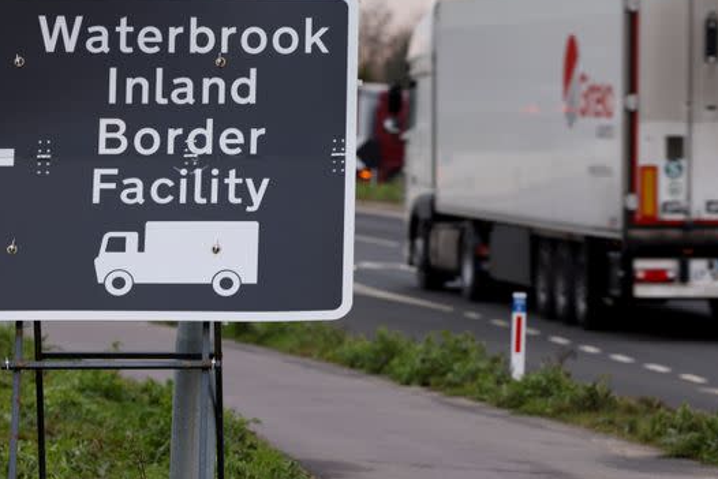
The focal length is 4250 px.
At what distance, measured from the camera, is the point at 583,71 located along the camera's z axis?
48.1 meters

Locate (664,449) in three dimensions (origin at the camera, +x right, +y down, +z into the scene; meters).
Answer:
(2.03, 1.40, 28.26)

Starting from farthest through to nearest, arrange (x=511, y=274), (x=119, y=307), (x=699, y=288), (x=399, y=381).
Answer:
(x=511, y=274) → (x=699, y=288) → (x=399, y=381) → (x=119, y=307)

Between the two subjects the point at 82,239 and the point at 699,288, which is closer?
the point at 82,239

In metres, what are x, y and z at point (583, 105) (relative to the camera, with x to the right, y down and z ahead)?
(2.55, -1.52, 48.37)

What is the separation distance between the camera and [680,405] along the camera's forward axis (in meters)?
32.2

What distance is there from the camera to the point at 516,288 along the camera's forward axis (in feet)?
194

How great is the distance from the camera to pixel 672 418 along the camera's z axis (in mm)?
29279

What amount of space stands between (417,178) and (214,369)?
47.8m

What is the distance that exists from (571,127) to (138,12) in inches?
1351

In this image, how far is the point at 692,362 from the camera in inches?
1634

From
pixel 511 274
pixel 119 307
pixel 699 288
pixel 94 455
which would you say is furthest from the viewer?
pixel 511 274

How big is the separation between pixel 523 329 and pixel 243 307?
2005 centimetres

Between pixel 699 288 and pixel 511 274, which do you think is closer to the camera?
pixel 699 288

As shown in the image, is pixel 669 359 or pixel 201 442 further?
pixel 669 359

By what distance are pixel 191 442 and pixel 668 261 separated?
29.8 meters

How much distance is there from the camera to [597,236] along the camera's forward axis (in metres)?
47.5

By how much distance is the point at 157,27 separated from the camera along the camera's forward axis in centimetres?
1526

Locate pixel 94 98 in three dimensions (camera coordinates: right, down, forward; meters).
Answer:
(-0.95, -0.50, 15.24)

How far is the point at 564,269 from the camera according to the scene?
164ft

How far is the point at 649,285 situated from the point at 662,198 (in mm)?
959

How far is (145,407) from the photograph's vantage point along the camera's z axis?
27.1 metres

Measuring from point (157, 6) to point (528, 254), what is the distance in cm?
3750
